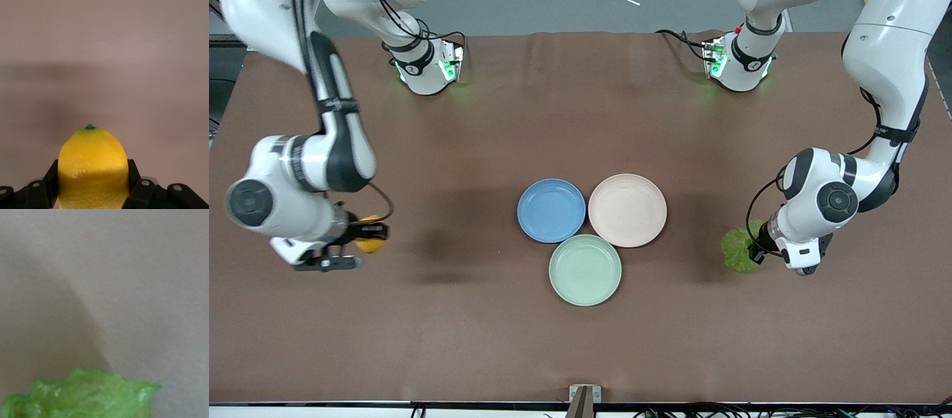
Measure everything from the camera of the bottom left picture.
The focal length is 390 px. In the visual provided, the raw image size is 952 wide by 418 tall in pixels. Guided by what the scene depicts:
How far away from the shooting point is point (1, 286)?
218 millimetres

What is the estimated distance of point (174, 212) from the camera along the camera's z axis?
226mm

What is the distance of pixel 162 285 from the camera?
0.232m

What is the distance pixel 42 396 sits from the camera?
6.95 inches

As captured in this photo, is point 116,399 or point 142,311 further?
point 142,311

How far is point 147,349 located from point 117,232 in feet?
0.229

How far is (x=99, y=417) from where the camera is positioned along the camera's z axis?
179 mm

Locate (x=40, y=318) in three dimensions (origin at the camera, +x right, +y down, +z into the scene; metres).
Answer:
(-0.037, 0.003, 0.224)

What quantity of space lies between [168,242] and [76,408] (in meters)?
0.108

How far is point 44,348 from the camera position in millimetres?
227

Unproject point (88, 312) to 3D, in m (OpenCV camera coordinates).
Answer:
(-0.009, 0.000, 0.228)

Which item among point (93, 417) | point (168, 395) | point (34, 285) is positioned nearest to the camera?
point (93, 417)

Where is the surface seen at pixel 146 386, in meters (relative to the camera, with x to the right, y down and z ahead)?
(0.020, 0.035, 0.196)

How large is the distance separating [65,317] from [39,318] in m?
0.015

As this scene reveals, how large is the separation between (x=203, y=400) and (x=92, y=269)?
0.103 metres

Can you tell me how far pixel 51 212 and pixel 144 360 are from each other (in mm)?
101

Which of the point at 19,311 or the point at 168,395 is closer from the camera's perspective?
the point at 19,311

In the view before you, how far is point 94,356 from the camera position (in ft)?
0.764

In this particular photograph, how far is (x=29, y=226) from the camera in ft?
0.707

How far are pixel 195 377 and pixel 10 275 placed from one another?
12.4cm

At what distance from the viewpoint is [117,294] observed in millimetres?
229

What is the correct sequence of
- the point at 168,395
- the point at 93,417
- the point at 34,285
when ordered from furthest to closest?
the point at 168,395 > the point at 34,285 > the point at 93,417

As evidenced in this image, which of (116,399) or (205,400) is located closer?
(116,399)
